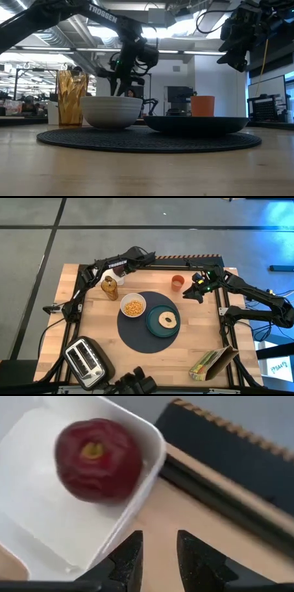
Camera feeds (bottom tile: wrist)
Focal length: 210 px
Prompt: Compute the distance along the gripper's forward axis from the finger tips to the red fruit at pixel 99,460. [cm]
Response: Estimated 5.4 centimeters.

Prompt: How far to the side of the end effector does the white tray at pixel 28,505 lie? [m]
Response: 0.132 meters to the left to line up with the white tray at pixel 28,505.

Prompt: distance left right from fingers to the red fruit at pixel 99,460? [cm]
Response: Roughly 3.9 centimeters to the left for the red fruit at pixel 99,460.

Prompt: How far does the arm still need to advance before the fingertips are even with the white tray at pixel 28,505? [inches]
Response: 4.6 inches forward.

